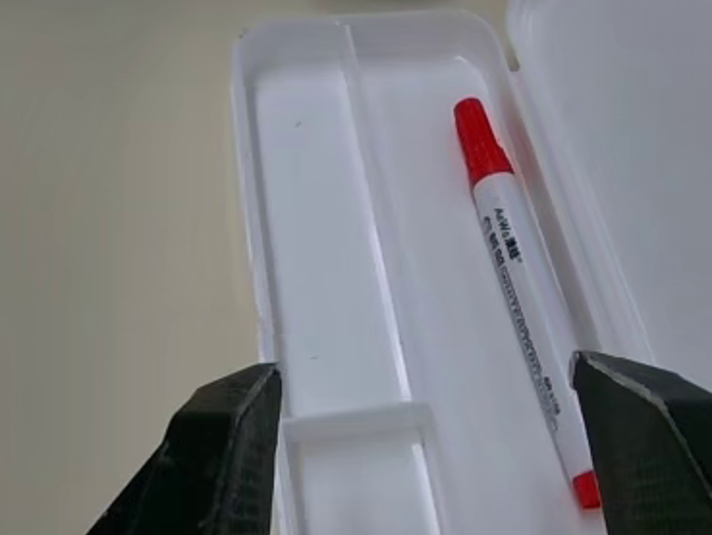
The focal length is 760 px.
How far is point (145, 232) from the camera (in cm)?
21.8
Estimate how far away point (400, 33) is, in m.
0.26
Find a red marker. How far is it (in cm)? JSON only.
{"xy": [514, 246], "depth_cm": 21.4}
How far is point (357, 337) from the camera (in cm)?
20.7
